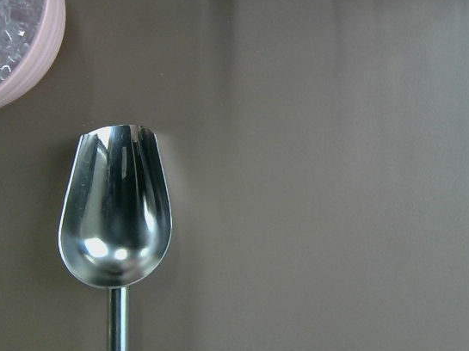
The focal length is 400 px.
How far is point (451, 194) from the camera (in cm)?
39.4
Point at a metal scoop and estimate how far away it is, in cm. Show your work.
Pixel: (115, 226)
Edge pixels: (59, 230), (165, 250)
Size in the image = sqrt((165 - 59)^2 + (250 - 230)^2) = 108 px
Actual size: about 9.3 cm
Depth = focal length * actual size / size in the image = 400 * 9.3 / 108 = 34.4 cm
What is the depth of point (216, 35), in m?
0.391
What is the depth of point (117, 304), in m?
0.336
